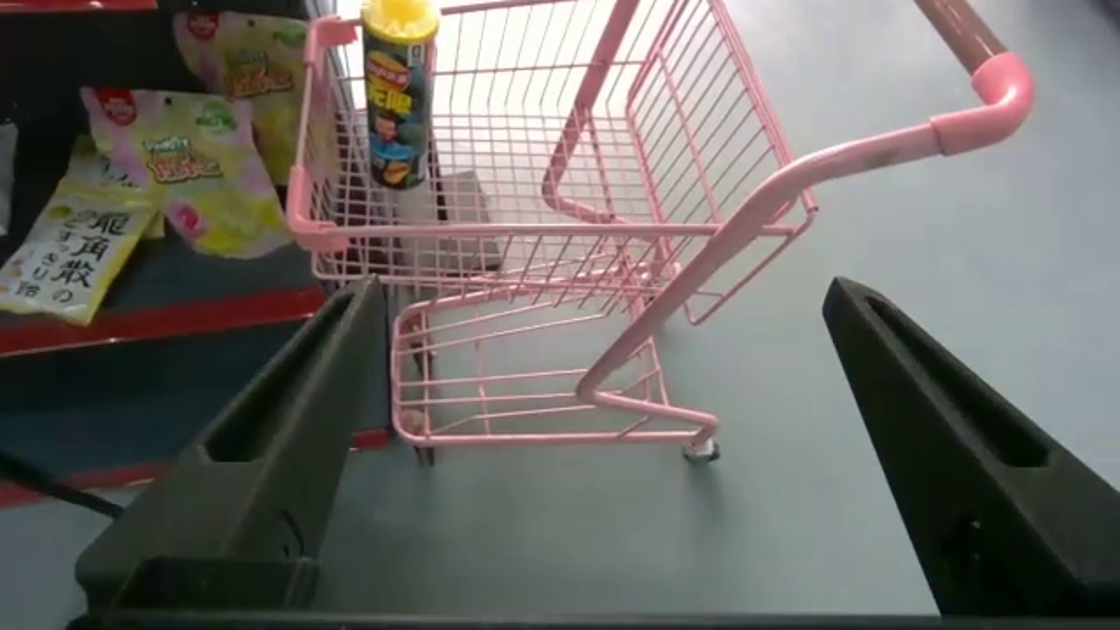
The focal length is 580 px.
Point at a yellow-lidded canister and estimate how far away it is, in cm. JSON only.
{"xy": [391, 35], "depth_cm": 50.9}
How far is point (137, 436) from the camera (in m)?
1.010
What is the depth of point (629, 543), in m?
1.134
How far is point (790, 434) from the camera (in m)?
1.277
